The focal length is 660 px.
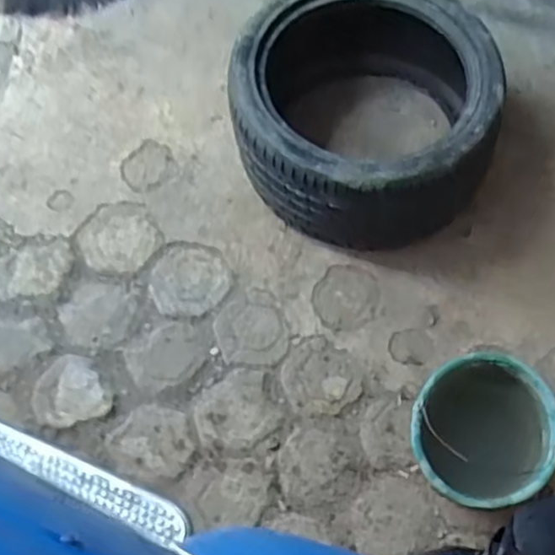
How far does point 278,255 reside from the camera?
1.630 meters

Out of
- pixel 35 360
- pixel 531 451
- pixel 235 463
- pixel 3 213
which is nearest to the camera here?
pixel 531 451

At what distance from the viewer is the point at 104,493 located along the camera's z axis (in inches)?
45.55

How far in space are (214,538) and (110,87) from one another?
4.324ft

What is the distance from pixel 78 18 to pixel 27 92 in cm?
25.5

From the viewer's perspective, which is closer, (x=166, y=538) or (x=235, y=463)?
(x=166, y=538)

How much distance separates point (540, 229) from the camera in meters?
1.551

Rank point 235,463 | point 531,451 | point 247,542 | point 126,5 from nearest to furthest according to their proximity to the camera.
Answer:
point 247,542
point 531,451
point 235,463
point 126,5

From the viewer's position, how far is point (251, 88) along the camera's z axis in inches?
59.27

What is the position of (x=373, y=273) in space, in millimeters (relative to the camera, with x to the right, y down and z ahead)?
(230, -6, 1571)

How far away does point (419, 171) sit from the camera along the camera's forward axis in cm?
136.2

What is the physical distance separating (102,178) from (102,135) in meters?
0.104

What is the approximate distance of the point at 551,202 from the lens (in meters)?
1.559

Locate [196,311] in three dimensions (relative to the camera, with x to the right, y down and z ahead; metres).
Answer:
(-0.179, 0.084, 1.536)

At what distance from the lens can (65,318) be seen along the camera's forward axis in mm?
1556

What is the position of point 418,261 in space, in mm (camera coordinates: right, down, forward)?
(338, -37, 1557)

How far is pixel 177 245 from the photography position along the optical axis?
5.364 ft

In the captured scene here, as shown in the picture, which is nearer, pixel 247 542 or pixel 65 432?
pixel 247 542

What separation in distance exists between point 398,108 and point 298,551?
1.316 meters

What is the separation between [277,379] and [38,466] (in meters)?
0.509

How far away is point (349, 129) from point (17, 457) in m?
1.091

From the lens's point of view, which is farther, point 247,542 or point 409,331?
point 409,331

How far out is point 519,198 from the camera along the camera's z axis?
1.578 metres
